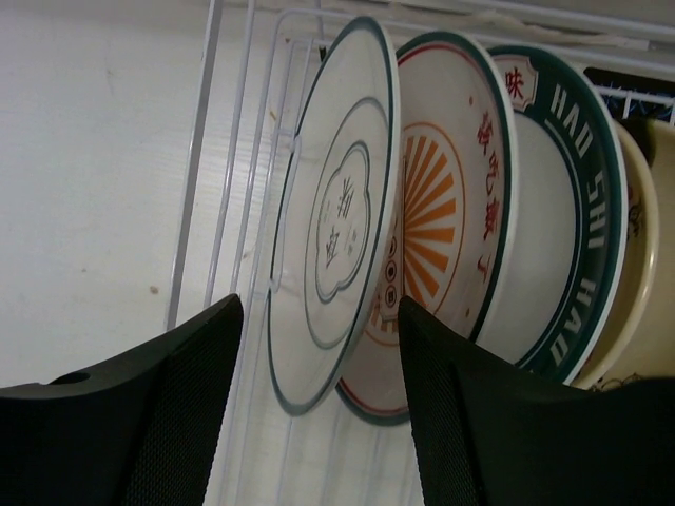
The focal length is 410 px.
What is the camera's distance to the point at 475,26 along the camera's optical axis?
0.288 metres

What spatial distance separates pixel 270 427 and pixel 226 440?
36 mm

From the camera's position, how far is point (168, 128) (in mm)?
303

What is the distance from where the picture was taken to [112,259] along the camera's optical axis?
310 millimetres

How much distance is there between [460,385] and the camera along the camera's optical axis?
0.077m

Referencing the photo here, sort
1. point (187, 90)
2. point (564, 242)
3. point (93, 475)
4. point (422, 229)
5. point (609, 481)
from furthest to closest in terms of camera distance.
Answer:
1. point (187, 90)
2. point (422, 229)
3. point (564, 242)
4. point (93, 475)
5. point (609, 481)

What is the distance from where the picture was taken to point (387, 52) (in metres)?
0.143

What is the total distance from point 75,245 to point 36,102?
0.361ft

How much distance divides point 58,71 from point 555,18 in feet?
1.185

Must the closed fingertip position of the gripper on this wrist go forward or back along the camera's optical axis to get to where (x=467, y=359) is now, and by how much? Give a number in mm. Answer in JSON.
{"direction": "back", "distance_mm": 61}

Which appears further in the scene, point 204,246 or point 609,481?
point 204,246

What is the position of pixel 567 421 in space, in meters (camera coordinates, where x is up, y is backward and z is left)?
(-0.018, -0.044, -0.025)

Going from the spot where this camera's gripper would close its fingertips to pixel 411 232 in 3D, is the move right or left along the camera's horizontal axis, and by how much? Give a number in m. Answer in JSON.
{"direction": "right", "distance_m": 0.042}

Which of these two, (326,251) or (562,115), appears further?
(326,251)

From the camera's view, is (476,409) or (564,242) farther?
(564,242)

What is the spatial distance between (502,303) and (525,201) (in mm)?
42

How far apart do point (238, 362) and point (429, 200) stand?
0.199m

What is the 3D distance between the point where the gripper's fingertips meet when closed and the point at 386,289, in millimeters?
71

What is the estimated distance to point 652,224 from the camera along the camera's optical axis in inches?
5.83

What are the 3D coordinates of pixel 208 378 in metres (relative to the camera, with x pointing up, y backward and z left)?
(-0.031, -0.108, 0.034)

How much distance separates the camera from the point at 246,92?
0.299 meters

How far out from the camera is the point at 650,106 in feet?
0.922

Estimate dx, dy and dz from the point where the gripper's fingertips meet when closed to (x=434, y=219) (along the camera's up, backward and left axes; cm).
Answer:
(3.4, -3.3, -4.9)

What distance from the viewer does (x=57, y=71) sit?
11.98 inches

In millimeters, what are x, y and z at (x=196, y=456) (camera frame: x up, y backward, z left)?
(-48, -100, 35)

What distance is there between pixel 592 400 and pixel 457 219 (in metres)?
0.131

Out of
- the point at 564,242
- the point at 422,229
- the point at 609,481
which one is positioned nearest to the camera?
the point at 609,481
